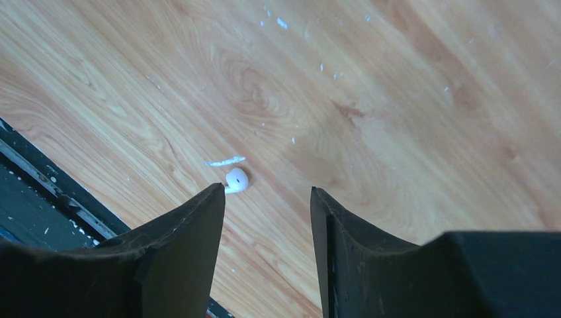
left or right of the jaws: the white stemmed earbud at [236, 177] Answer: left
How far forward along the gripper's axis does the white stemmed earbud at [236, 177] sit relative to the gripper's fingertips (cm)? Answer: 4.4
